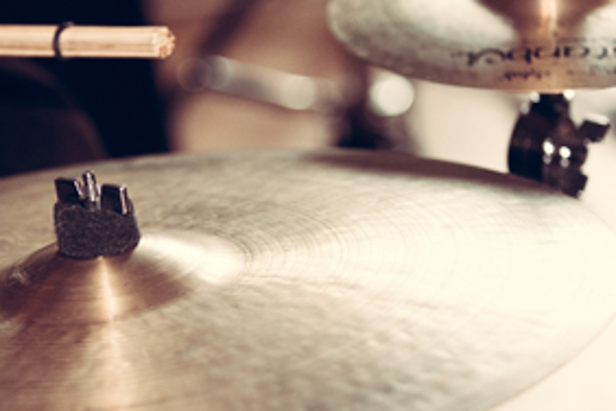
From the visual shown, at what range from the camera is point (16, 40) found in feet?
2.13

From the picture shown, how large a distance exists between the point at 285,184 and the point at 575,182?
0.73ft

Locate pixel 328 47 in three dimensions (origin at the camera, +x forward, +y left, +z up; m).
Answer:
(2.44, -0.04, 0.35)

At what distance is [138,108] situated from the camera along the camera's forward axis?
55.9 inches

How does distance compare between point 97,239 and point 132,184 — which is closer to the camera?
point 97,239

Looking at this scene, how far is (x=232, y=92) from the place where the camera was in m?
2.11

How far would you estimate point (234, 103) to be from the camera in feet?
7.38

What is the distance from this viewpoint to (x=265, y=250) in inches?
24.6

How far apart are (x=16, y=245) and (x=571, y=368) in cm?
92

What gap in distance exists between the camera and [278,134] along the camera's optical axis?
2115mm

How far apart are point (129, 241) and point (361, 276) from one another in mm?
130

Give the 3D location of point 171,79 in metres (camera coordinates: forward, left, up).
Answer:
(2.27, 0.28, 0.26)

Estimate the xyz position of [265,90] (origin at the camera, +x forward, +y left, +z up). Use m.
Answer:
(2.12, 0.08, 0.22)

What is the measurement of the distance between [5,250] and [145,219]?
90 mm

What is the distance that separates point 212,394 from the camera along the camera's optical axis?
0.49 meters

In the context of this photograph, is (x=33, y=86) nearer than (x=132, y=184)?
No

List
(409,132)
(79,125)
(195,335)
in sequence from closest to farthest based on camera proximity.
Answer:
(195,335)
(79,125)
(409,132)

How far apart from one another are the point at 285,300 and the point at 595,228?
0.59 ft

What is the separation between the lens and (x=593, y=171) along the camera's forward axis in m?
1.83

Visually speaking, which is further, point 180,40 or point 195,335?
point 180,40

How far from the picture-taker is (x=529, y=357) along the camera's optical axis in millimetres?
508

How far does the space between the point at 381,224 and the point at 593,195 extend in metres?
1.21

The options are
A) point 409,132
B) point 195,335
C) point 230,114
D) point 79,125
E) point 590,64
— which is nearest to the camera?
point 195,335
